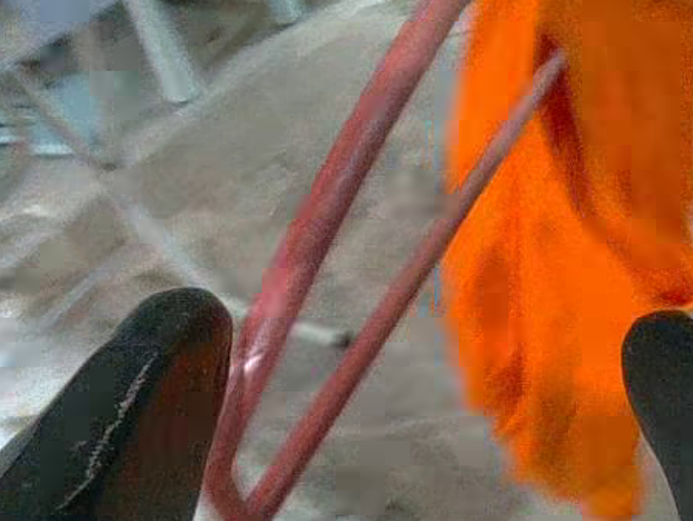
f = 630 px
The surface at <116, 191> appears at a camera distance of 0.935 m.
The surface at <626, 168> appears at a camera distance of 0.237 m.
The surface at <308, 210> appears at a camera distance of 0.137 m.
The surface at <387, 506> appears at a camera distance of 0.867 m.
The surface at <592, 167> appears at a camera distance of 0.236 m.
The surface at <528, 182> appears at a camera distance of 0.240 m.
